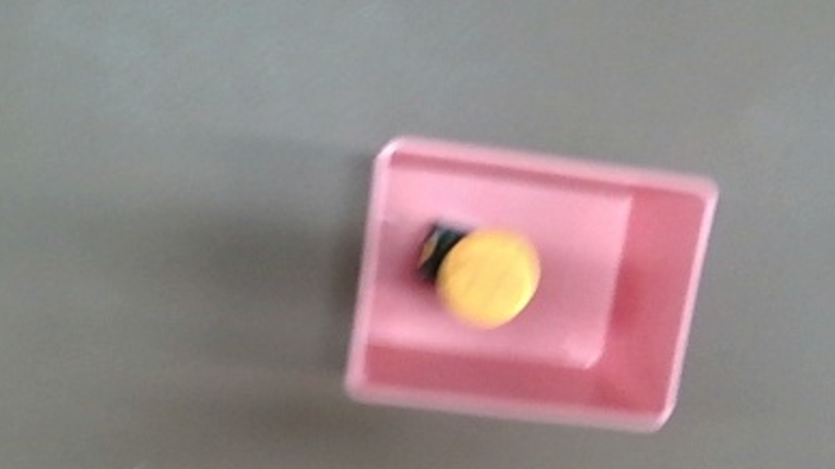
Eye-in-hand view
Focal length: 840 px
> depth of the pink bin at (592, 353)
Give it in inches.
17.0in
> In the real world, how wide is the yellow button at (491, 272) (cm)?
3.8cm
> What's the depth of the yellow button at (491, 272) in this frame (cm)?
33.7cm
